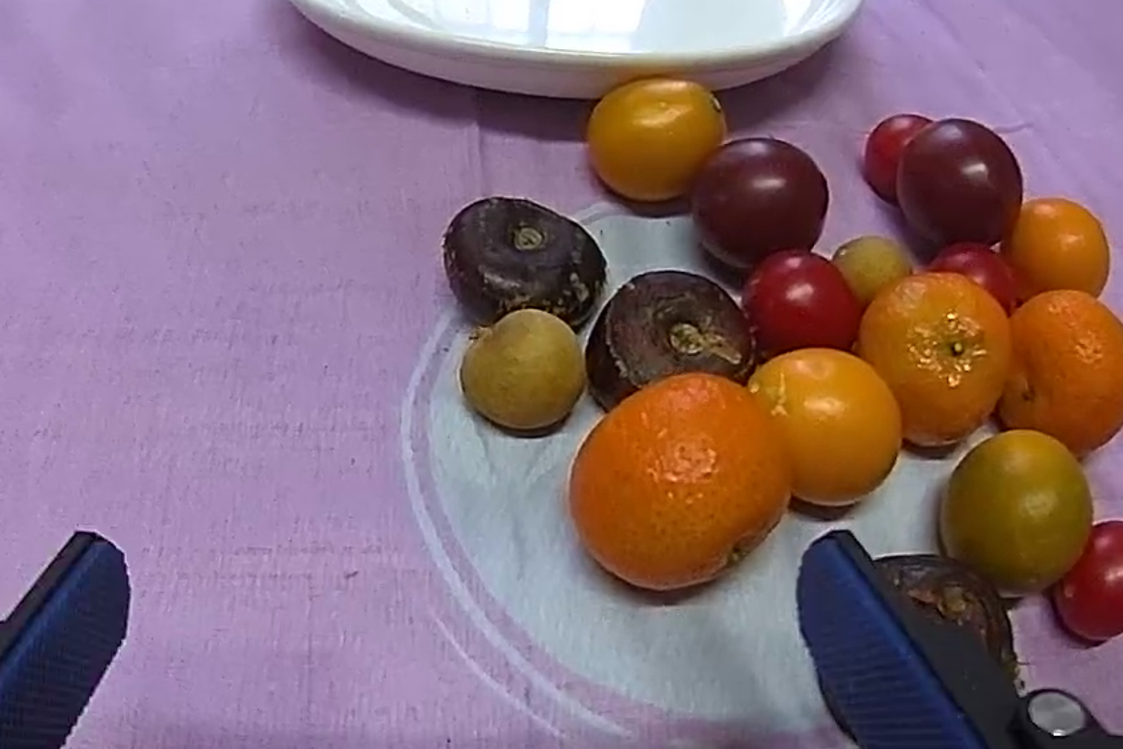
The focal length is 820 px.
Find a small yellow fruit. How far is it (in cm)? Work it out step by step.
Location: (521, 371)
Edges: (497, 425), (552, 315)
Span in the image = √((552 − 497)² + (425 − 315)²) = 123 px
Physical span ≈ 2.8 cm
Depth = focal length × physical span / span in the image = 820 × 2.8 / 123 = 18.7 cm
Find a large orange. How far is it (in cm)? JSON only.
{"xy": [684, 473], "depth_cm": 14.4}
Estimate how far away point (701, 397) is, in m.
0.15
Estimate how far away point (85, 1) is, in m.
0.34
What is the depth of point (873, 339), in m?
0.18
